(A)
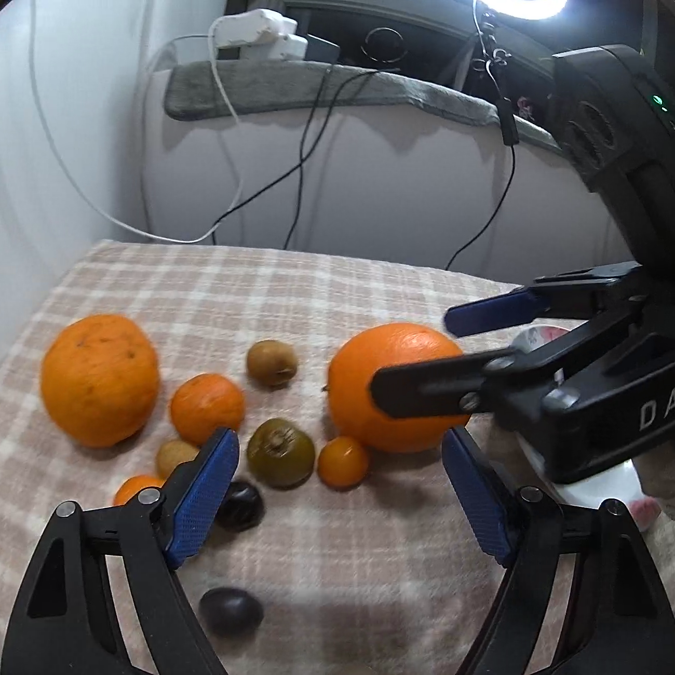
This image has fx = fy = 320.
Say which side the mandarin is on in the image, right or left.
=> left
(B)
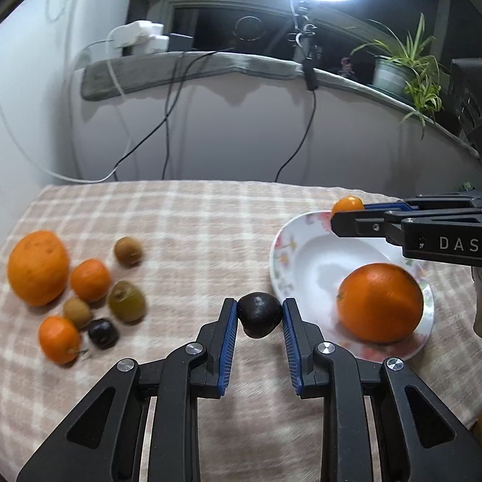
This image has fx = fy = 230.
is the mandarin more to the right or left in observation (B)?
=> right
